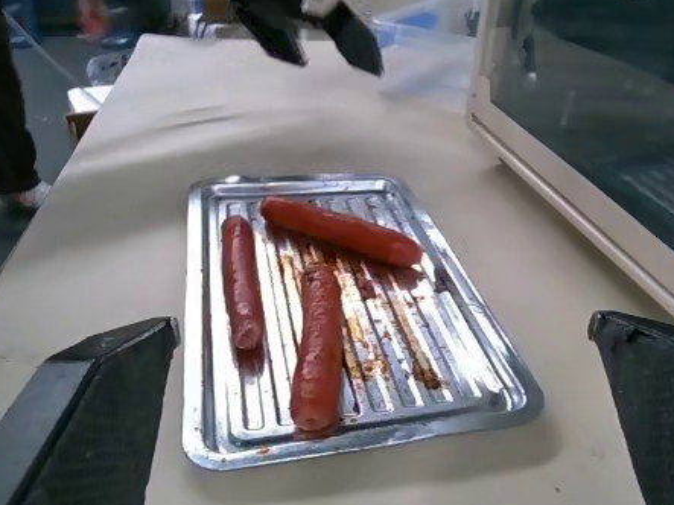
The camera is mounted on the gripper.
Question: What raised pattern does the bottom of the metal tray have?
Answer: It has a pattern of parallel ridges.

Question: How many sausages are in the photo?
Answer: There are three sausages.

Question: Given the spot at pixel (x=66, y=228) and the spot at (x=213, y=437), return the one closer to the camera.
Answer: The spot at (x=213, y=437).

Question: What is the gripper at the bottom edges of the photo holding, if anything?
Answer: Nothing

